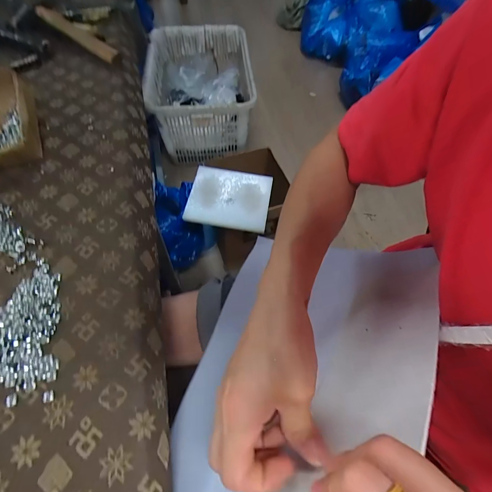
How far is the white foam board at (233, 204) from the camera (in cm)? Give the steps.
Opposite edges: (190, 192), (269, 205)
True span ≈ 24.4 cm
Apparent span = √((269 - 190)² + (205 - 192)²) = 80 px
Focal length ≈ 290 px
Distance = focal length × true span / apparent span = 290 × 24.4 / 80 = 88.5 cm
